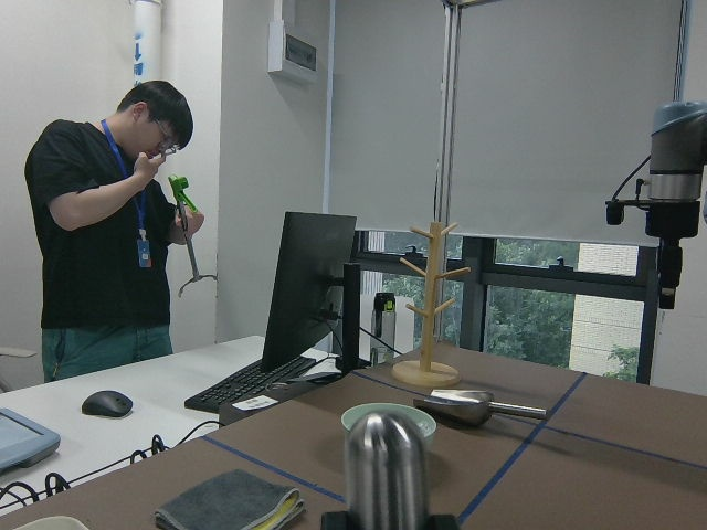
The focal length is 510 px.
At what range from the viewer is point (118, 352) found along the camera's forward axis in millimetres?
1507

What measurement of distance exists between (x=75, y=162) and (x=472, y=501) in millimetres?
1312

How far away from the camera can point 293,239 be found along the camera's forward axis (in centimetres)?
100.6

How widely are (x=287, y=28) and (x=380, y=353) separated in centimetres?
194.0

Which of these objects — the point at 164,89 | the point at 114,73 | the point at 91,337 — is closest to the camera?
the point at 91,337

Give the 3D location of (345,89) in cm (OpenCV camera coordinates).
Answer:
(-5.1, -102.8, 296.5)

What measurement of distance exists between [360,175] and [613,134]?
1301 millimetres

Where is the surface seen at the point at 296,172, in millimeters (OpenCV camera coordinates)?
(-317, -527, 2841)

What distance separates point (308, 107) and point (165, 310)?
165.0cm

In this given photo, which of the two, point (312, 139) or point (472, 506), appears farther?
point (312, 139)

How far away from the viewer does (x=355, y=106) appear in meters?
2.942

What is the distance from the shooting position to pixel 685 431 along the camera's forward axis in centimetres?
89.2

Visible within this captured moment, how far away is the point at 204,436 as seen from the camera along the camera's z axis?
78.6cm

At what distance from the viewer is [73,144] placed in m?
1.428

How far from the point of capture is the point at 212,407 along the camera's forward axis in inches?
45.10

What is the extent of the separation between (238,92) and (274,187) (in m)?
0.502

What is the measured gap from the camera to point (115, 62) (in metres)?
2.672

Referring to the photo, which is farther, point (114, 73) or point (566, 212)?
point (114, 73)

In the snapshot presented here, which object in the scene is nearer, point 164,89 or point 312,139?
point 164,89

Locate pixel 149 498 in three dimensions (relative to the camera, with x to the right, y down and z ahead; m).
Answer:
(-0.243, 0.275, 0.610)

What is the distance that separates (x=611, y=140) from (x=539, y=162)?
0.317 m

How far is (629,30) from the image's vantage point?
7.370 ft

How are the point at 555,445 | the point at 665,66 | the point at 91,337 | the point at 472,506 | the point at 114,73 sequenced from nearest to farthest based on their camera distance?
the point at 472,506, the point at 555,445, the point at 91,337, the point at 665,66, the point at 114,73
